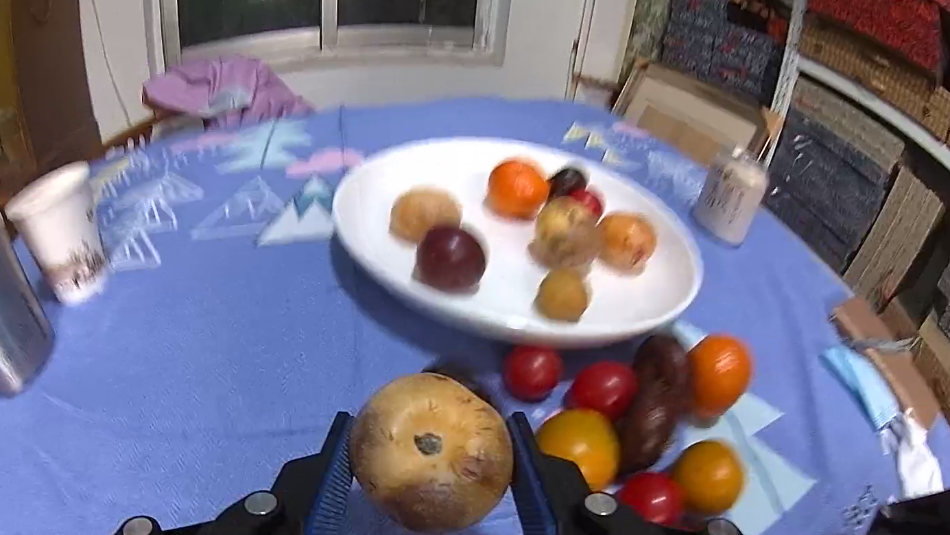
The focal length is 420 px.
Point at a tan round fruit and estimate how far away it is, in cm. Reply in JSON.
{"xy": [429, 448], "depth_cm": 10.1}
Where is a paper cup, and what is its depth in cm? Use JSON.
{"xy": [71, 266], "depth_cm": 21.4}
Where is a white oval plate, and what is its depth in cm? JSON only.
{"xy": [627, 305], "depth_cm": 24.9}
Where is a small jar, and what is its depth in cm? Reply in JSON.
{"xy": [734, 188], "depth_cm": 31.1}
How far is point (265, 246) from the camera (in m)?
0.286
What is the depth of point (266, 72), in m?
0.871
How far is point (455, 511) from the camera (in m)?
0.099
